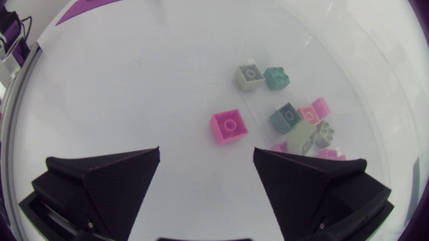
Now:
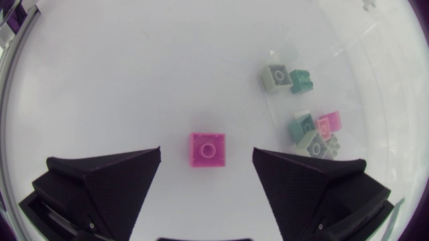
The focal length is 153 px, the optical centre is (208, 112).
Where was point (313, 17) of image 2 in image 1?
[283, 22]
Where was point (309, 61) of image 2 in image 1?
[283, 60]
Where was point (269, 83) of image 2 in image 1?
[241, 81]
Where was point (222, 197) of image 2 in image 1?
[215, 190]
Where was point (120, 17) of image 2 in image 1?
[111, 48]
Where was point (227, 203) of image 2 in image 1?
[221, 196]
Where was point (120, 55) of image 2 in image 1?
[113, 78]
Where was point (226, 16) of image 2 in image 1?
[199, 36]
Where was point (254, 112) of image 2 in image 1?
[233, 109]
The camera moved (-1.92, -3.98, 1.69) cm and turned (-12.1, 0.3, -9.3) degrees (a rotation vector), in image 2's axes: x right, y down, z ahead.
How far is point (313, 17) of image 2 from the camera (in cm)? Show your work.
In image 1: (283, 22)
Lens distortion: too large to triangulate
Depth ≈ 30.8 cm
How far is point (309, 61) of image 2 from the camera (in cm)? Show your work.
In image 1: (283, 60)
Lens distortion: too large to triangulate
Depth ≈ 23.3 cm
